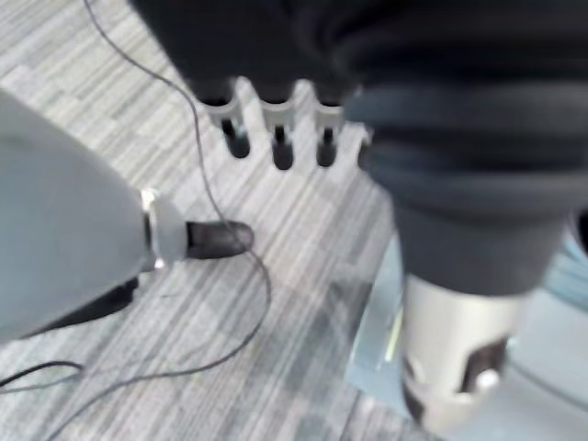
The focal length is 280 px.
Query: Let me know the depth of point (178, 323). Report lengths in centimeters.
Result: 46.1
Query: Say which is nearer to the lens: point (224, 309) or point (436, 268).
Result: point (436, 268)
Query: How far off is point (457, 337) from whoever took this picture? Report lengths in centimeters.
Result: 7.2
Query: Looking at this photo, what's the depth of point (62, 286)? Report lengths in centimeters.
Result: 11.8
Query: From this vantage point, how far off is point (399, 219)? Report lengths in centimeters.
Result: 7.3
Query: Estimate depth: point (375, 296). Report lengths in centimeters.
Result: 51.1
Query: How far is point (436, 268) to point (375, 296)? Report lengths in centimeters.
Result: 46.9
